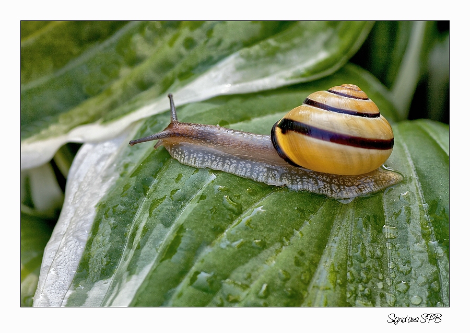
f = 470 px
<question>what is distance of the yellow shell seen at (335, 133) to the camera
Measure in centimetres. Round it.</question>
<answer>8 cm</answer>
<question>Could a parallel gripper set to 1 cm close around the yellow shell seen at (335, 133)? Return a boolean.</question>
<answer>false</answer>
